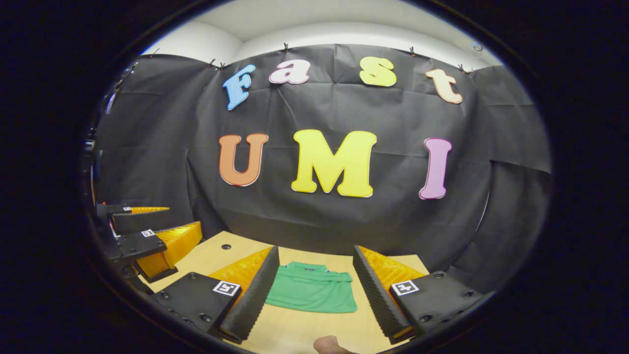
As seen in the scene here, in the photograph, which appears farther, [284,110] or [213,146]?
[213,146]

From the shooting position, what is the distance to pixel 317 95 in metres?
0.694

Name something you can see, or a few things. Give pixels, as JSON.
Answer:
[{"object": "white ceiling", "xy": [344, 16]}]

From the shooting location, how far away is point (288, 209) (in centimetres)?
71.0

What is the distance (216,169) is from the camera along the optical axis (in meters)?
0.804

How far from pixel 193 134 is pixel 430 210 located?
1425mm

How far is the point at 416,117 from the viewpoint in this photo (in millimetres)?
591

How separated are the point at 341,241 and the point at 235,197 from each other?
0.595 meters

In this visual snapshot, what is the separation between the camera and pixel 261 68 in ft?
2.445

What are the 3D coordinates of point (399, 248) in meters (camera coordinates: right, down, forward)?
(0.421, 0.383, 0.645)

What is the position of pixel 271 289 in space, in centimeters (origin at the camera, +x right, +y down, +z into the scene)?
(-15.2, 43.2, 41.5)

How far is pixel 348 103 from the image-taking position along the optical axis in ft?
2.187

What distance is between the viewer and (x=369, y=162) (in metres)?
0.638

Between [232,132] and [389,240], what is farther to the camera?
[232,132]

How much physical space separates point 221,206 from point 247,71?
1023 mm

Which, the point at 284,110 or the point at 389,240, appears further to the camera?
the point at 284,110

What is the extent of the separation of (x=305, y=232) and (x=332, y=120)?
1.983ft

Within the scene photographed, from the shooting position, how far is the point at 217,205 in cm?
78.4
